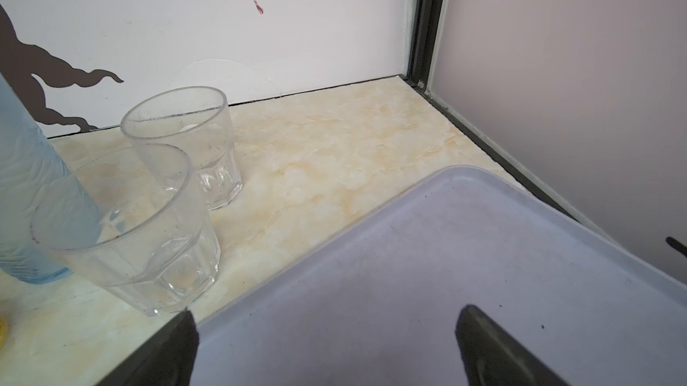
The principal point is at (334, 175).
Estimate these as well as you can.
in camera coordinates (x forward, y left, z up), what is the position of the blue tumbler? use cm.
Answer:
[17.0, 20.2, 0.3]
